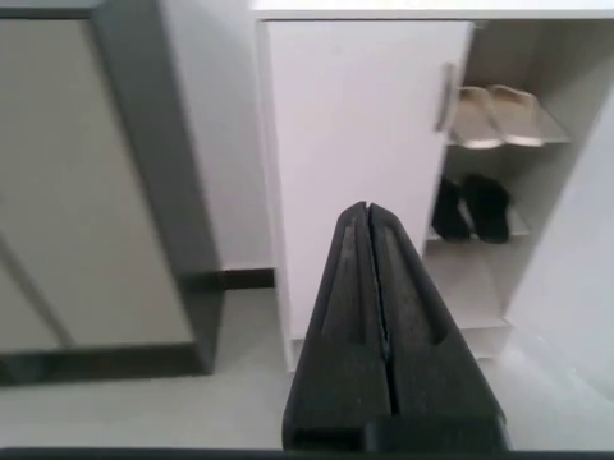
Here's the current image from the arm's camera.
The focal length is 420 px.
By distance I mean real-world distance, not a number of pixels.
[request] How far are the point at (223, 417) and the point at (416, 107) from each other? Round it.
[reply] 73 cm.
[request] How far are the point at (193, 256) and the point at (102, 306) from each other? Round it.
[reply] 18 cm.
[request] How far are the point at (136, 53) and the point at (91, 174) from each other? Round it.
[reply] 17 cm.
